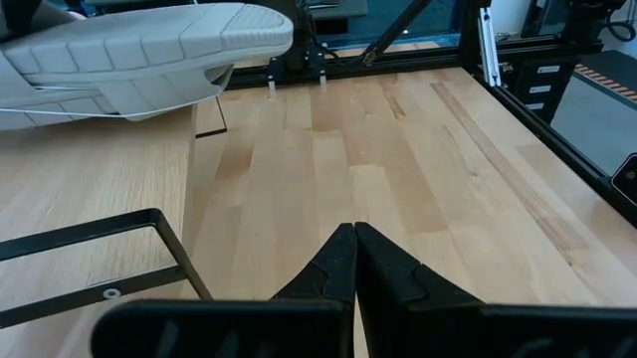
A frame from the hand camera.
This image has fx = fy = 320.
Question: Find the distance between point (296,253) and point (124,134). (Unit: meters)
Answer: Approximately 0.19 metres

Question: Guess how far point (208,278) is from the lens. (Unit: meters)
Answer: Approximately 0.33 metres

Question: depth from camera for point (567,109)
(Unit: meters)
Answer: Approximately 1.75 metres

Question: Has point (479,124) got more than 0.2 metres of space between it and the camera? True or false?
Answer: True

Question: is the camera less than 0.2 metres away from point (247,213)
True or false?
Answer: False

Question: What's the z-distance of point (124,134) from the camera, in meters?
Answer: Approximately 0.26 metres

Question: distance from camera to point (296,253), in meters?
Answer: Approximately 0.34 metres

Question: Estimate the true distance between point (567,109) and point (479,124). (Unit: meters)
Answer: Approximately 1.69 metres

